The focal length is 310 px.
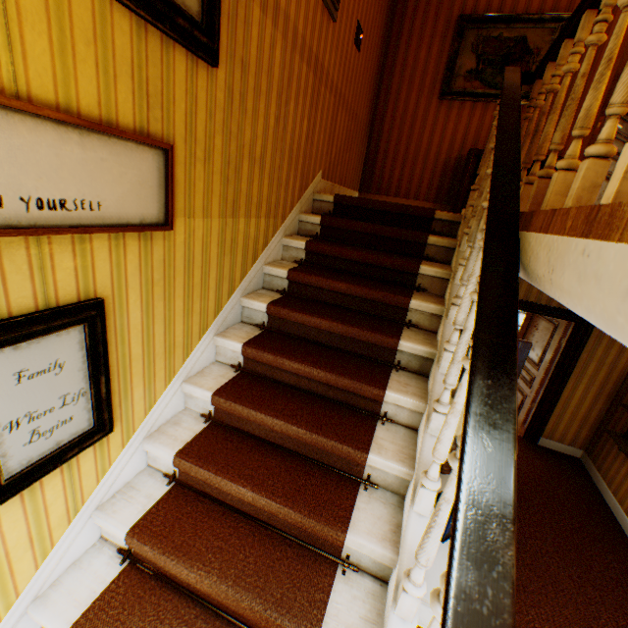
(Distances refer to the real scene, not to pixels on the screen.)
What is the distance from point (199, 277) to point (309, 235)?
61.5 inches

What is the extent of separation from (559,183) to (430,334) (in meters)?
1.26

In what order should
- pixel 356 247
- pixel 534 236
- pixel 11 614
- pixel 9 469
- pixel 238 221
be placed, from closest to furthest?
pixel 534 236
pixel 9 469
pixel 11 614
pixel 238 221
pixel 356 247

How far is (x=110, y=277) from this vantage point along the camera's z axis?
1480 millimetres

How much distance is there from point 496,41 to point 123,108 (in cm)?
528

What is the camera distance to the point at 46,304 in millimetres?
1252

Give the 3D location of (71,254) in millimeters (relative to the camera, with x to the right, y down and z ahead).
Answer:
(-999, -244, 1291)

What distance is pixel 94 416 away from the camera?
1564 millimetres

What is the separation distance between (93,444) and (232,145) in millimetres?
1912

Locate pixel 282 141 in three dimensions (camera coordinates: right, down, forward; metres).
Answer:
(-0.27, -1.45, 2.64)

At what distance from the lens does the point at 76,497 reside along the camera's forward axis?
1.61 metres

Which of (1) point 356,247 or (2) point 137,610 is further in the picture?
(1) point 356,247

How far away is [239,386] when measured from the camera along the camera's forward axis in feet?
7.27

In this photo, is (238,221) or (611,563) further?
(611,563)

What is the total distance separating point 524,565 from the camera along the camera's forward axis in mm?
3479

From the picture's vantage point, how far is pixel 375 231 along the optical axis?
3072 mm

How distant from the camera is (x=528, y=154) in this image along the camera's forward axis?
2398 mm

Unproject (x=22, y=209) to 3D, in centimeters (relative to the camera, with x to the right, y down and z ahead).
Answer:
(-100, -36, 108)

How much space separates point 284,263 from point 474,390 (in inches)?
92.1

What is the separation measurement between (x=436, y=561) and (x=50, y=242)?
8.92 ft

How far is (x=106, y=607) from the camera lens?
1528 mm

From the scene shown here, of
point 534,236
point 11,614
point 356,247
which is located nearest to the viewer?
point 534,236

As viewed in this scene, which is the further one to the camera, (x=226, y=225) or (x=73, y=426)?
(x=226, y=225)
